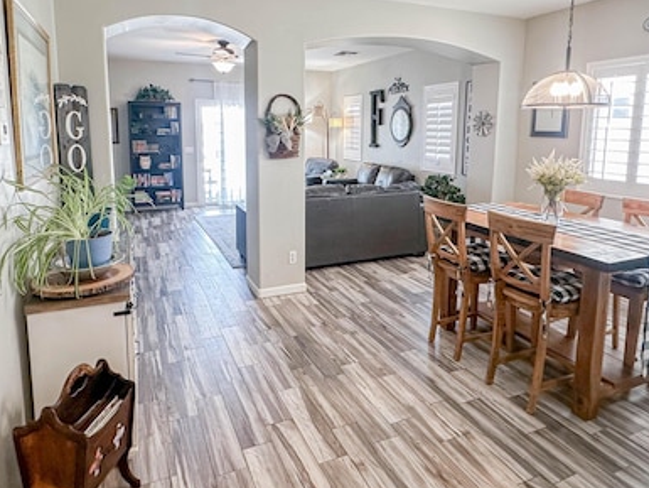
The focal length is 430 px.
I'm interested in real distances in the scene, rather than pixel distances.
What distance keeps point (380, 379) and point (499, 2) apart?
3681 millimetres

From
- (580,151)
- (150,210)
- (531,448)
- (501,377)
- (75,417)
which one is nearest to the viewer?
(75,417)

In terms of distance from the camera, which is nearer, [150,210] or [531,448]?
[531,448]

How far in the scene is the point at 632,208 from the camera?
3.22m

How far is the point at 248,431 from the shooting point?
7.84 ft

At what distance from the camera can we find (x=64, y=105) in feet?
9.36

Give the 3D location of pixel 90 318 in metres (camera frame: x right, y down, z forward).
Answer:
(-1.02, 0.31, 1.93)

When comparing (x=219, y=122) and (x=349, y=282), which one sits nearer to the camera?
(x=349, y=282)

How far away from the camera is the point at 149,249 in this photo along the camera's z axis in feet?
18.1

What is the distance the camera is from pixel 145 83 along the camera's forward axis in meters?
7.33

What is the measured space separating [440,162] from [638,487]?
449cm

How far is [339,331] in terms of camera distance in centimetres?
343

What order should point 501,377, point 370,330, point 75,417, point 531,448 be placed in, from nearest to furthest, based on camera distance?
point 75,417 → point 531,448 → point 501,377 → point 370,330

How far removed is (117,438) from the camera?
186 cm

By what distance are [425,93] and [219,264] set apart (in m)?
3.77

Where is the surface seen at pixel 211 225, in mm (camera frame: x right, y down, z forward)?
(-1761, -336, 6718)

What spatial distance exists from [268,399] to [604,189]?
143 inches

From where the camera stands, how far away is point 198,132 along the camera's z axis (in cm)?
794

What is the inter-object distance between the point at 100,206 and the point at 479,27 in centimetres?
425

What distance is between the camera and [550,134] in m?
4.54

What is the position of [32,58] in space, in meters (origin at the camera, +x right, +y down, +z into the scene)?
(-1.57, -1.00, 2.19)

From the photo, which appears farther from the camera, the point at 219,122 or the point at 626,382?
the point at 219,122

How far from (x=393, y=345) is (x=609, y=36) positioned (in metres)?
3.47
